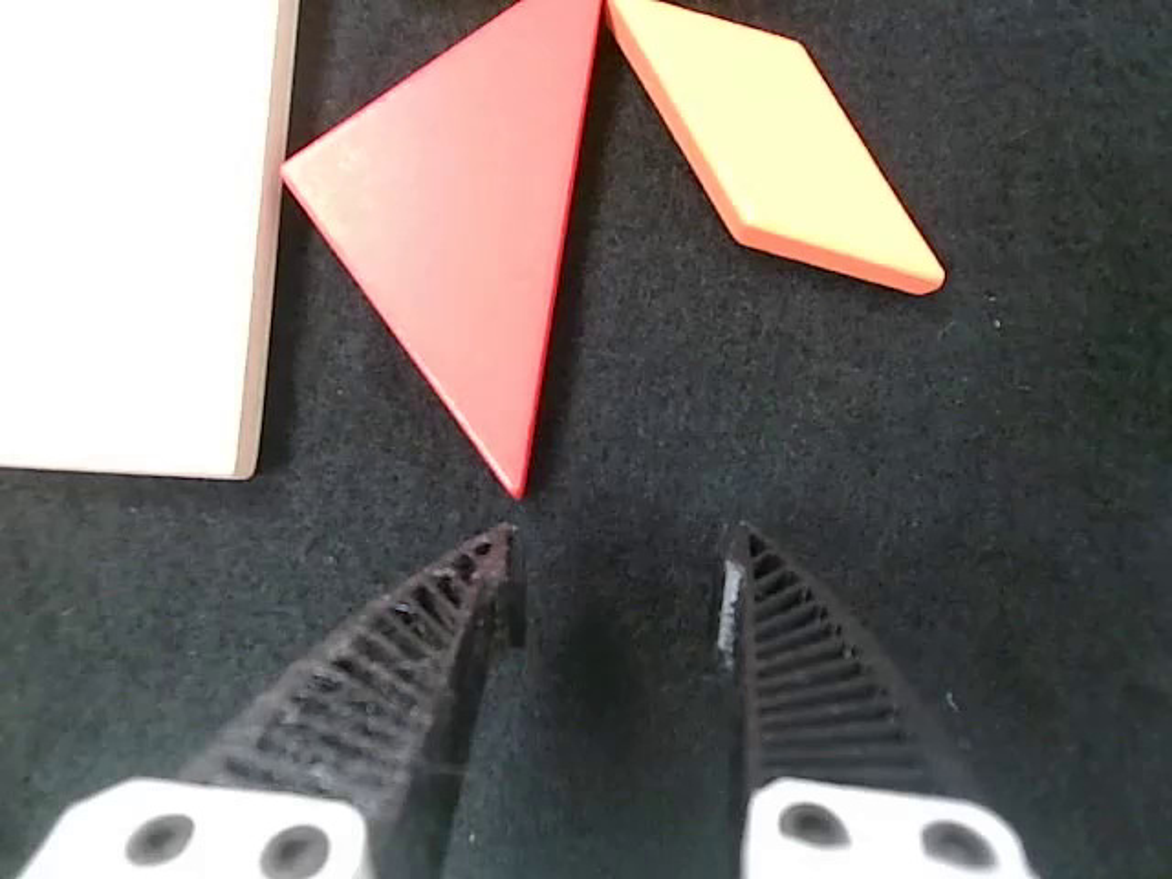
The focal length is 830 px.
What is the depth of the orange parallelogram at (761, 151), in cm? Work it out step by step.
Real size ≈ 2.8 cm
Edge pixels: (706, 187), (837, 104)
Apparent size = √((837 − 706)² + (187 − 104)²) = 155 px
Distance = focal length × real size ÷ apparent size = 830 × 2.8 ÷ 155 = 15.0 cm
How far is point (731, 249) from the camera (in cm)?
15.3
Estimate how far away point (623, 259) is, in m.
0.152
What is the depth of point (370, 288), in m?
0.140
